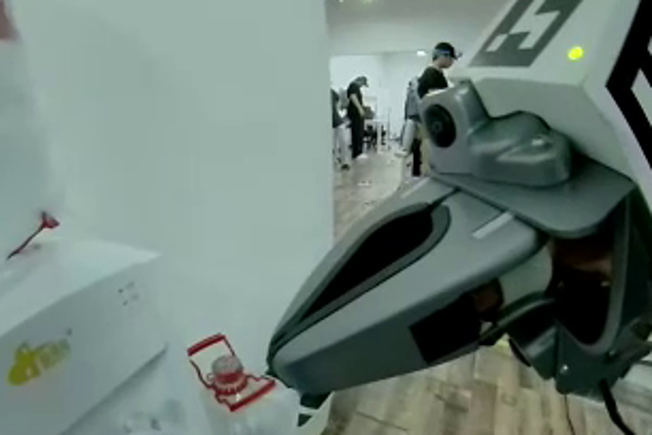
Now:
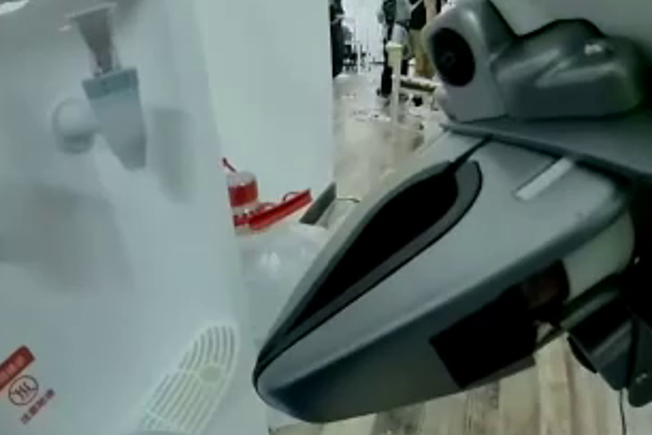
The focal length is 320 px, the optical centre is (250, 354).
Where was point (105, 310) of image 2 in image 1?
out of view
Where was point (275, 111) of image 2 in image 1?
[275, 260]
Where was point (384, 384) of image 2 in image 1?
on the gripper
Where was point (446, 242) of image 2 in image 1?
on the gripper
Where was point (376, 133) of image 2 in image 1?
hidden
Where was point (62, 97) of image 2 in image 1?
[125, 415]
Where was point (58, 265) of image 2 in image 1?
out of view
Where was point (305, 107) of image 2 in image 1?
[304, 245]
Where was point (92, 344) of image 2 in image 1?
out of view
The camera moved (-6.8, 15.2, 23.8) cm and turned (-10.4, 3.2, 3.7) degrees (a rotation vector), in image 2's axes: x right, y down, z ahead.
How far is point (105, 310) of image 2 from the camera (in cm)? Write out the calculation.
In image 1: out of view, so can't triangulate
Depth ≈ 20.8 cm
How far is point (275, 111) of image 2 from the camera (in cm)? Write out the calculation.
In image 1: (275, 260)
Lens distortion: too large to triangulate
Depth ≈ 74.8 cm
